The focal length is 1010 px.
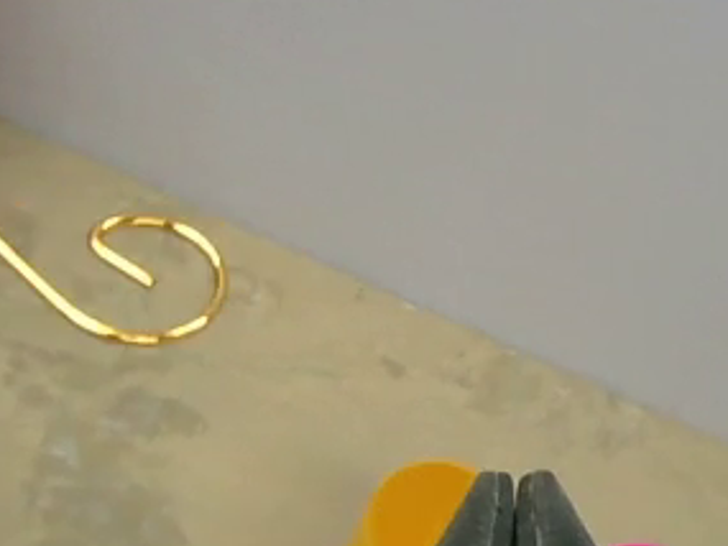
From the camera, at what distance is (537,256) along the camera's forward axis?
2.443 ft

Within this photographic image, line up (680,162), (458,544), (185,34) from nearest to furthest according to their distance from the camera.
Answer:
(458,544)
(680,162)
(185,34)

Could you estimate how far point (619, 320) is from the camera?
0.76 m

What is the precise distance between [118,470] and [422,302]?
28.1cm

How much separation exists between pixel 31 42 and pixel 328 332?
28.6 cm

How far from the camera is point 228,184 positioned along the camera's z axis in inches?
31.00

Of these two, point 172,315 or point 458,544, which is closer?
point 458,544

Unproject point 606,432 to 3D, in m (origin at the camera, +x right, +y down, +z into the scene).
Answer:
(0.192, 0.126, 0.773)

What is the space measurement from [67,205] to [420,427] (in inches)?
11.73

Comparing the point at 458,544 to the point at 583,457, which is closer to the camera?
the point at 458,544

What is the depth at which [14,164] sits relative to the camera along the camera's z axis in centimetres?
77.7

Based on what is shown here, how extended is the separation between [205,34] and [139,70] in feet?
0.21

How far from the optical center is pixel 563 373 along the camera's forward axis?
80.4cm

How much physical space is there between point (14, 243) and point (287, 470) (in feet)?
0.80

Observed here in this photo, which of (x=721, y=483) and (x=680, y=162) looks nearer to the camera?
(x=680, y=162)

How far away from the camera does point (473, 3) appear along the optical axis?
2.100 feet

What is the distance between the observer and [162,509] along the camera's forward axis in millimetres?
620

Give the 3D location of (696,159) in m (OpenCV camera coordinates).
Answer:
(0.221, -0.076, 0.657)

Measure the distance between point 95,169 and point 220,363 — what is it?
0.19 meters

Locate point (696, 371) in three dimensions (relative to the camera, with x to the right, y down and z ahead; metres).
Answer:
(0.263, 0.077, 0.768)

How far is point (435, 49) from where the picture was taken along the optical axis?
26.32 inches

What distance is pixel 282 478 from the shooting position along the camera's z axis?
659 mm

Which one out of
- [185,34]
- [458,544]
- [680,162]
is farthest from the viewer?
[185,34]
